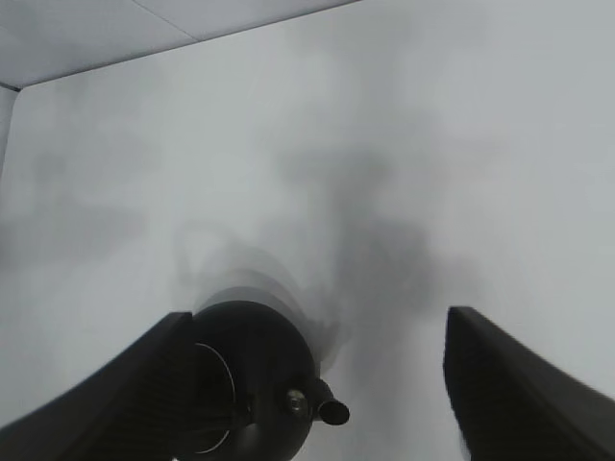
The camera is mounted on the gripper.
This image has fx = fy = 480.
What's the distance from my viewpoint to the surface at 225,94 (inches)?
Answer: Roughly 17.6 inches.
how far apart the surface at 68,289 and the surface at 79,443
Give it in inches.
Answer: Roughly 19.4 inches.
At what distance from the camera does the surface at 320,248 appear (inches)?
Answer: Roughly 15.3 inches.
